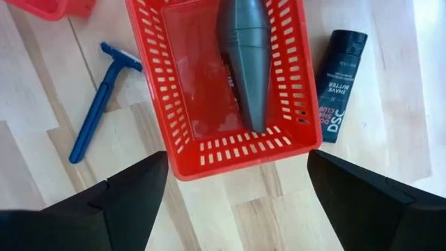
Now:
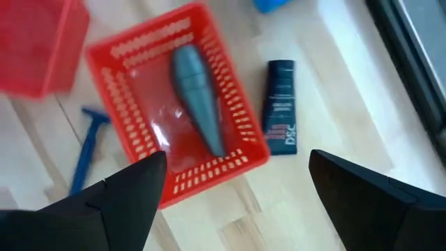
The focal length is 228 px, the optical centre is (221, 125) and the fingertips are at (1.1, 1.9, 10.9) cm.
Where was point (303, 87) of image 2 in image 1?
[362, 70]
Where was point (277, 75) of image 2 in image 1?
[344, 49]
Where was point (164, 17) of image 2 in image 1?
out of view
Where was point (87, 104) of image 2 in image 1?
[107, 40]
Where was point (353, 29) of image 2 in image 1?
out of view
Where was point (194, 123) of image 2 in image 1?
[237, 87]
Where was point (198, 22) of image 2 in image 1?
out of view
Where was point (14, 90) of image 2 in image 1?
[20, 6]
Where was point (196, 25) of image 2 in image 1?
out of view
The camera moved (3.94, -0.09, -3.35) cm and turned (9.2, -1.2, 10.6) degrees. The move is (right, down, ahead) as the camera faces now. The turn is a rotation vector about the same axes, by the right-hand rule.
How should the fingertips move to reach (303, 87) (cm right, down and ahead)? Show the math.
Match in image 1: (362, 70)
Lens distortion: small
Without the rotation = (362, 70) rotated by (-9.2, 1.2, -10.6) degrees = (355, 82)
Disparity in x = 355 - 303 = 52 px
Pixels from centre = 355 - 221 = 134 px
Depth = (focal length * move right - pixels from centre * move ahead) / disparity = (228 * 3.94 - 134 * (-3.35)) / 52 = (898.32 - (-448.9)) / 52 = 1347.22 / 52 = 25.9 cm
Right of the camera = (x - centre x) * depth / focal length = (303 - 221) * 25.9 / 228 = 9.3 cm
Down from the camera = (y - centre y) * depth / focal length = (87 - 125) * 25.9 / 228 = -4.3 cm
Offset = (right, down, depth) - fingertips = (9.3, -4.3, 25.9) - (1.1, 1.9, 10.9) = (8.2, -6.2, 15.0) cm
Between the fingers? no
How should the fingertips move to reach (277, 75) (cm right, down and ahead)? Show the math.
Match in image 1: (344, 49)
Lens distortion: small
Without the rotation = (344, 49) rotated by (-9.2, 1.2, -10.6) degrees = (332, 67)
Disparity in x = 332 - 277 = 55 px
Pixels from centre = 332 - 221 = 111 px
Depth = (focal length * move right - pixels from centre * move ahead) / disparity = (228 * 3.94 - 111 * (-3.35)) / 55 = (898.32 - (-371.85)) / 55 = 1270.17 / 55 = 23.1 cm
Right of the camera = (x - centre x) * depth / focal length = (277 - 221) * 23.1 / 228 = 5.7 cm
Down from the camera = (y - centre y) * depth / focal length = (75 - 125) * 23.1 / 228 = -5.1 cm
Offset = (right, down, depth) - fingertips = (5.7, -5.1, 23.1) - (1.1, 1.9, 10.9) = (4.6, -7.0, 12.2) cm
Between the fingers? no
